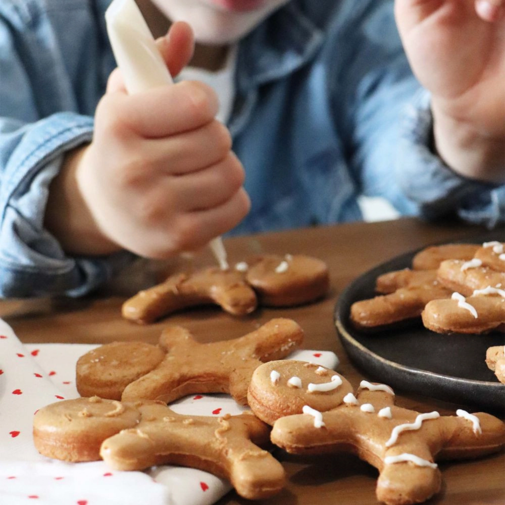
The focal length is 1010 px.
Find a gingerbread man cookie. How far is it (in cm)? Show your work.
Position in the image: (160, 441)
Opposite edges: (33, 421), (279, 463)
Apparent size = sqrt((279 - 33)^2 + (463 - 421)^2) = 250 px
True size ≈ 11.0 cm
Distance from the camera = focal length * true size / apparent size = 1010 * 11.0 / 250 = 44.4 cm
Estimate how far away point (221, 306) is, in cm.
62.9
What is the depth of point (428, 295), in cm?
54.5
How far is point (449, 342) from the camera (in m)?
0.517
